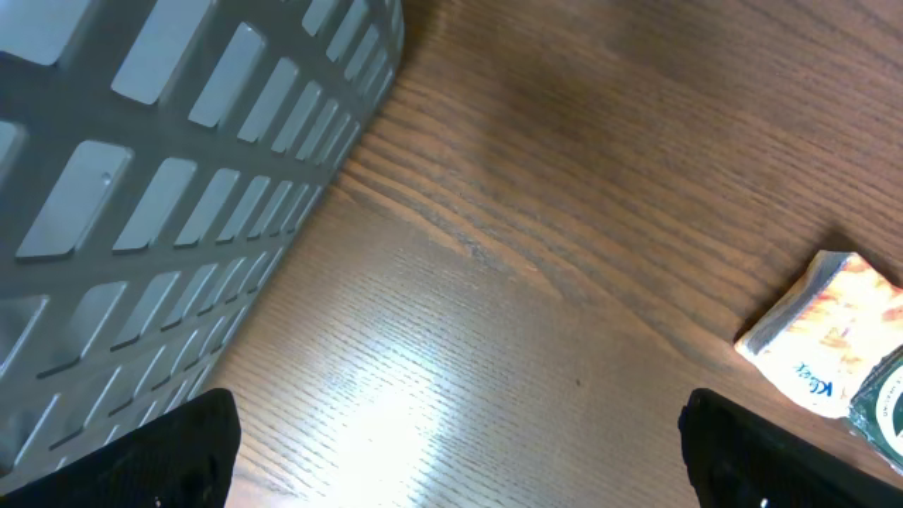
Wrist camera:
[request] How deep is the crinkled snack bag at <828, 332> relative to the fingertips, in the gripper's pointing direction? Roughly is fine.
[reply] 12 cm in the pointing direction.
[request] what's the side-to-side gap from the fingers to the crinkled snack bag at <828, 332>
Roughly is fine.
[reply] 19 cm to the right or so.
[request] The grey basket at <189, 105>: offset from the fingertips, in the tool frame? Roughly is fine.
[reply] Go 7 cm to the left, 6 cm up and 5 cm forward.
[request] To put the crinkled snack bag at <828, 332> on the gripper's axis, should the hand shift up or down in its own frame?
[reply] Shift down.
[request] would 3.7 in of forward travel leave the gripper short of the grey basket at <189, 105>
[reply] no
